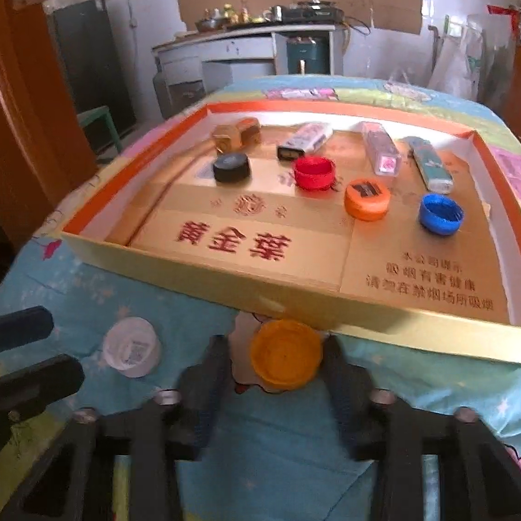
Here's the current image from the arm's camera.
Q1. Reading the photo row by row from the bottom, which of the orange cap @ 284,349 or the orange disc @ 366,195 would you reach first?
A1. The orange cap.

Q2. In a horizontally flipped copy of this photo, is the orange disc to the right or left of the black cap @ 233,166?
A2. Left.

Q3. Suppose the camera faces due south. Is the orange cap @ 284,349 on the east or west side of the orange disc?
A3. East.

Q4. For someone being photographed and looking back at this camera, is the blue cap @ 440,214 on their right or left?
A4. Left.

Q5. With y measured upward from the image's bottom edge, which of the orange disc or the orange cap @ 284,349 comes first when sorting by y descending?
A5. The orange disc.

